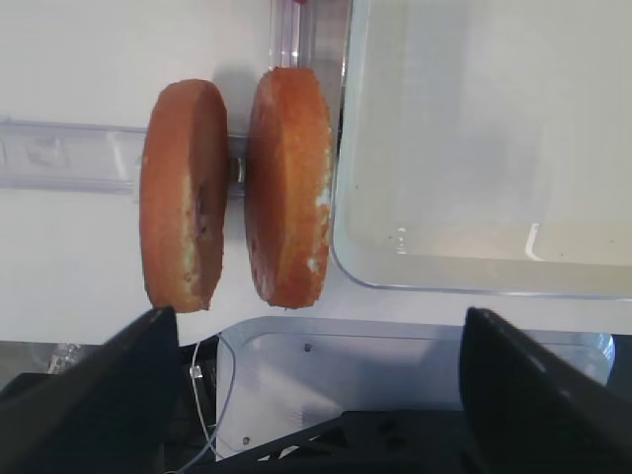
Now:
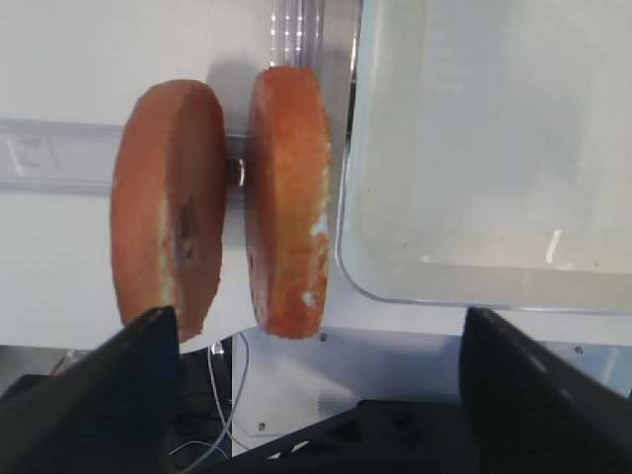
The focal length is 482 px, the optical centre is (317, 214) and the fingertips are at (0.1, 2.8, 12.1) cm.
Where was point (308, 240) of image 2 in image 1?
[313, 210]
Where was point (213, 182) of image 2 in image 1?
[219, 173]
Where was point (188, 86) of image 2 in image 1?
[202, 84]
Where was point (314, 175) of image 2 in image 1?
[318, 153]
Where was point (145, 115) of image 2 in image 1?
[169, 104]
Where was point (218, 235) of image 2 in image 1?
[220, 226]
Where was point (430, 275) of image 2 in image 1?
[414, 265]
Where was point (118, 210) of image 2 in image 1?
[147, 183]
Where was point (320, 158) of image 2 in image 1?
[323, 139]
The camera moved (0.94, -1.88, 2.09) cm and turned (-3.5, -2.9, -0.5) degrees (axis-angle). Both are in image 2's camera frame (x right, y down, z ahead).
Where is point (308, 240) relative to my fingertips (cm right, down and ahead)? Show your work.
In image 1: (313, 210)
Lens distortion: small
With the camera's turn undone = (313, 210) rotated by (3.5, 2.9, 0.5) degrees = (338, 181)
Disparity in y = 181 − 240 = -59 px
Pixels from centre = 181 − 214 = -33 px
Depth = (focal length × move down − pixels from centre × move ahead) / disparity = (482 × (-1.88) − (-33) × 2.09) / (-59) = (-906.16 − (-68.97)) / (-59) = -837.19 / (-59) = 14.2 cm
Right of the camera = (x − centre x) × depth / focal length = (308 − 317) × 14.2 / 482 = -0.3 cm
Down from the camera = (y − centre y) × depth / focal length = (240 − 214) × 14.2 / 482 = 0.8 cm
Offset = (right, down, depth) − fingertips = (-0.3, 0.8, 14.2) − (0.1, 2.8, 12.1) = (-0.4, -2.0, 2.1) cm
Between the fingers? no
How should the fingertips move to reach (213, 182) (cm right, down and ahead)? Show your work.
In image 1: (219, 173)
Lens distortion: small
With the camera's turn undone = (219, 173) rotated by (3.5, 2.9, 0.5) degrees = (244, 143)
Disparity in y = 143 − 182 = -39 px
Pixels from centre = 143 − 214 = -71 px
Depth = (focal length × move down − pixels from centre × move ahead) / disparity = (482 × (-1.88) − (-71) × 2.09) / (-39) = (-906.16 − (-148.39)) / (-39) = -757.77 / (-39) = 19.4 cm
Right of the camera = (x − centre x) × depth / focal length = (213 − 317) × 19.4 / 482 = -4.2 cm
Down from the camera = (y − centre y) × depth / focal length = (182 − 214) × 19.4 / 482 = -1.3 cm
Offset = (right, down, depth) − fingertips = (-4.2, -1.3, 19.4) − (0.1, 2.8, 12.1) = (-4.3, -4.1, 7.3) cm
Between the fingers? no
